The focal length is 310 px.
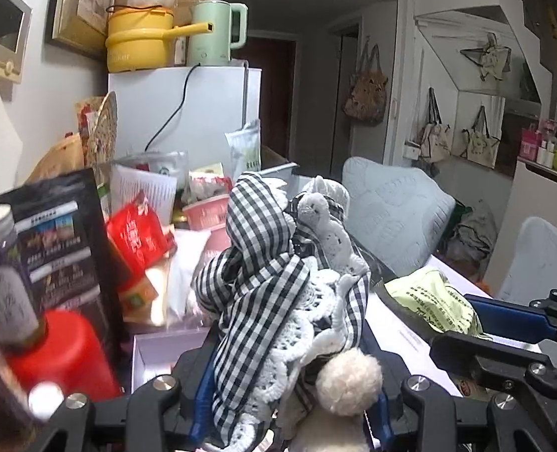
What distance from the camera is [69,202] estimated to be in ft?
0.913

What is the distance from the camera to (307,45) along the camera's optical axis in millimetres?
3348

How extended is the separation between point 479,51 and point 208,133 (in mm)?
2313

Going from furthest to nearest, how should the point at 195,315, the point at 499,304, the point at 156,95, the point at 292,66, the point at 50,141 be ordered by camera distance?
the point at 292,66 → the point at 156,95 → the point at 50,141 → the point at 195,315 → the point at 499,304

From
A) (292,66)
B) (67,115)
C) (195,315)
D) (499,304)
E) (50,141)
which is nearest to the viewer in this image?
(499,304)

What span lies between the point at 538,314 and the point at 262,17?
352.7 centimetres

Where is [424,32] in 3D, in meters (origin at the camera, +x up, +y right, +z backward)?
(1.387, 1.002, -1.660)

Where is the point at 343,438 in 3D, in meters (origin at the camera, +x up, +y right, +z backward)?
(-0.057, 0.017, -0.067)

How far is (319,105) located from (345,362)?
362.2 centimetres

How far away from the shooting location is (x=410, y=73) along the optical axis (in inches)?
69.01

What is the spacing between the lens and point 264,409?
0.239 feet

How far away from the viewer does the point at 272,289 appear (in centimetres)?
8.1

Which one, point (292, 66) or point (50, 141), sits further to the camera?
point (292, 66)

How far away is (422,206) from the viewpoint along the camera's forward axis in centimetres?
66.4

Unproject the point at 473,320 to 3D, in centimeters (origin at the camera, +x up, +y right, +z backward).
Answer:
(-4.5, 9.5, -12.2)

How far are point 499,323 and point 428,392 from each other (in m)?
0.090

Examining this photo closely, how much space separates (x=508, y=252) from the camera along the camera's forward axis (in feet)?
4.711

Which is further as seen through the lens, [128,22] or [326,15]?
[326,15]

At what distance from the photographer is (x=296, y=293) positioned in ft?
0.259

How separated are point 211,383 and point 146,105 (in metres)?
0.982

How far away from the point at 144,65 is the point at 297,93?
325.4cm

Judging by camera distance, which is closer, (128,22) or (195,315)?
(195,315)

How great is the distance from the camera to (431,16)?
1.558m
